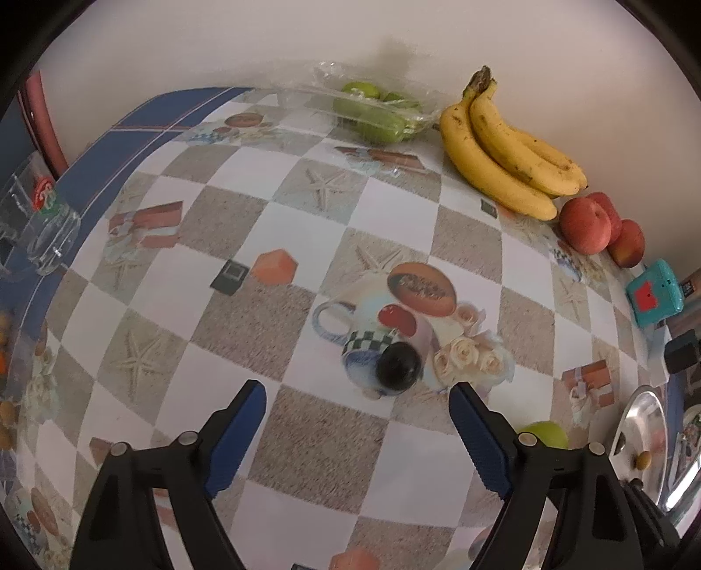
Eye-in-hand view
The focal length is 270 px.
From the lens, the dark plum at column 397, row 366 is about 13.8cm away.
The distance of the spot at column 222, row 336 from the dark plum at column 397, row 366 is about 10.6cm.
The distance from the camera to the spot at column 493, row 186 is 23.0cm.
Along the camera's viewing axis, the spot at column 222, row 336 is 15.2cm out.
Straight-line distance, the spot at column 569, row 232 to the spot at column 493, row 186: 11.9cm.
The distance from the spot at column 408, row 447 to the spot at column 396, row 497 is 3.2cm.
